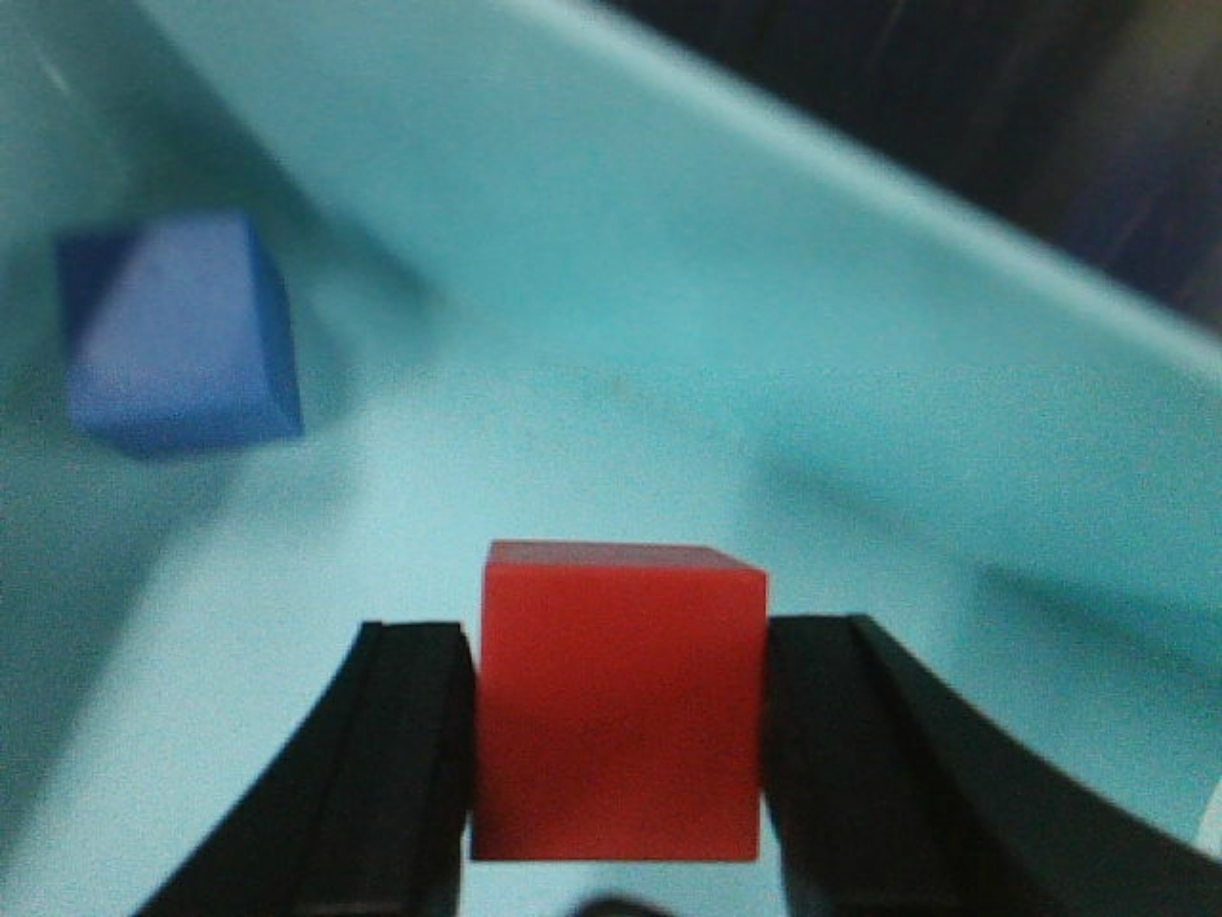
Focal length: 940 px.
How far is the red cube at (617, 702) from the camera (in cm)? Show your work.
Real span ~ 3.0 cm
Edge pixels: (477, 699), (760, 707)
Span in pixels = sqrt((760 - 477)**2 + (707 - 699)**2) = 283 px
Depth = focal length * real span / span in pixels = 940 * 3.0 / 283 = 10.0 cm
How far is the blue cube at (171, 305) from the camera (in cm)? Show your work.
Real span ~ 4.9 cm
Edge pixels: (161, 218), (189, 452)
Span in pixels = sqrt((189 - 161)**2 + (452 - 218)**2) = 236 px
Depth = focal length * real span / span in pixels = 940 * 4.9 / 236 = 19.5 cm
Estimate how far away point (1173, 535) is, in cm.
18.4
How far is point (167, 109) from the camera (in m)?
0.196
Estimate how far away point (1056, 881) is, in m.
0.061
